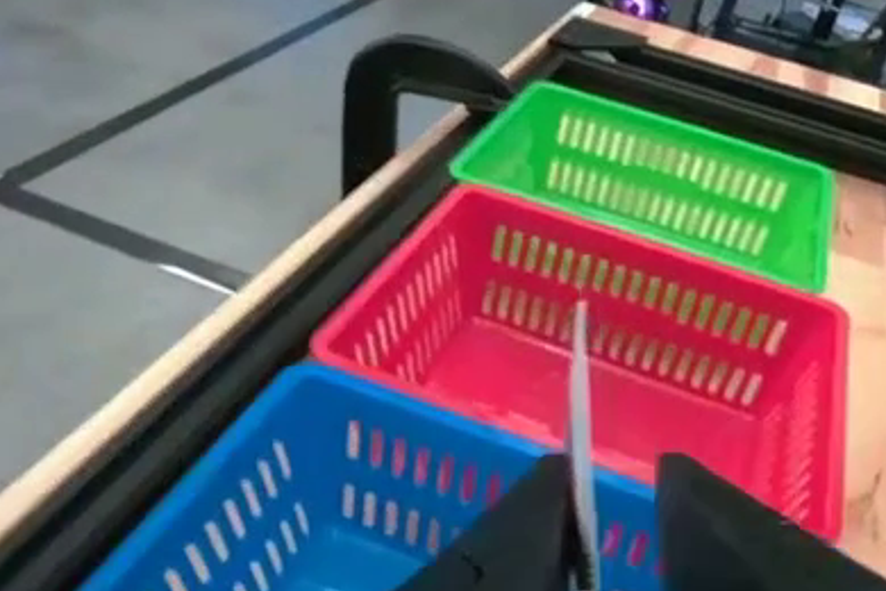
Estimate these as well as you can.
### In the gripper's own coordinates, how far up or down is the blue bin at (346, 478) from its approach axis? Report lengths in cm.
down by 5.0 centimetres

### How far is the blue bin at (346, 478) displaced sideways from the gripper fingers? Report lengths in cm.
left by 7.0 centimetres

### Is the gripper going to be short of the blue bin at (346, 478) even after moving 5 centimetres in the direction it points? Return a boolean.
true

